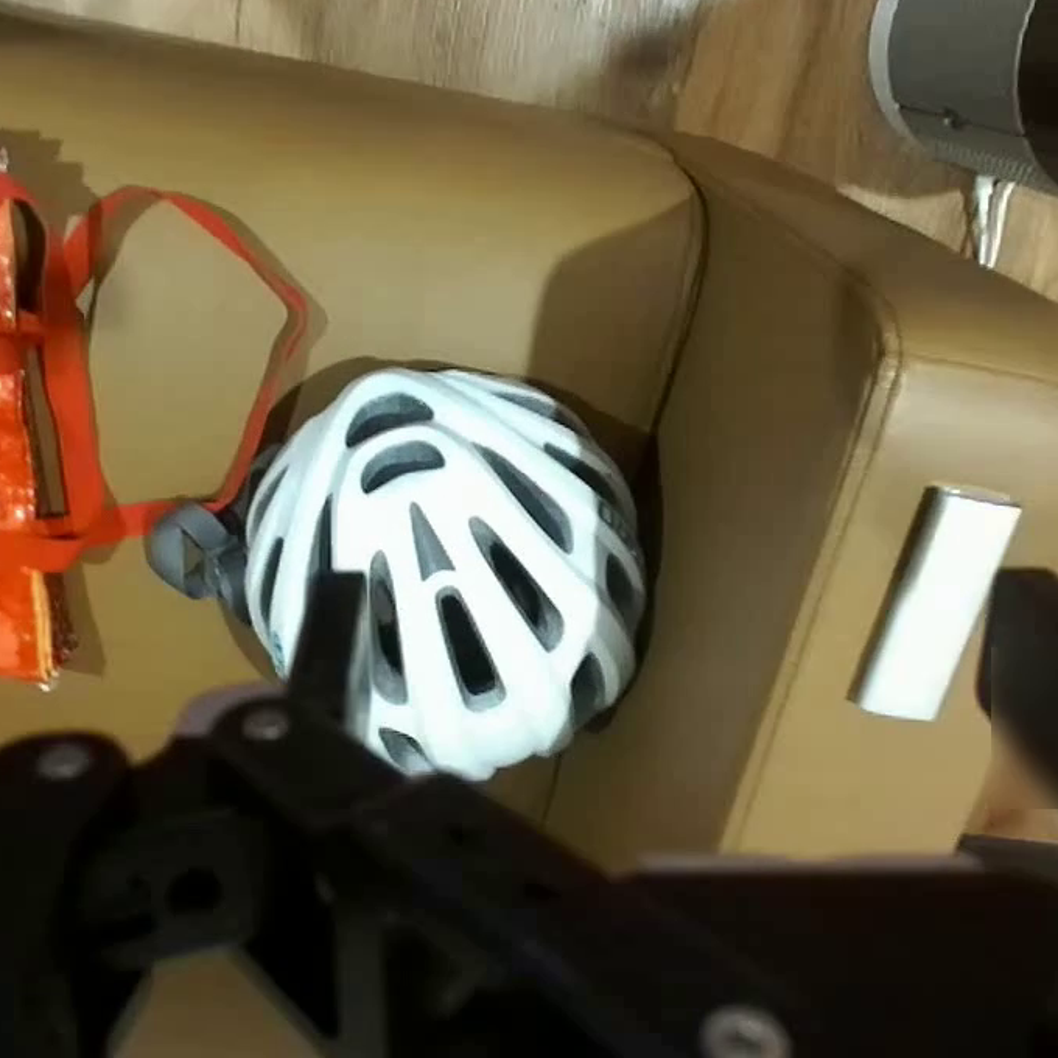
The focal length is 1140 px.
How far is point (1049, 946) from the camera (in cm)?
8.8
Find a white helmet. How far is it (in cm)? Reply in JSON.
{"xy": [444, 487], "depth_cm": 52.7}
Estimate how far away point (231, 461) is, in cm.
62.4
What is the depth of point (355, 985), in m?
0.10
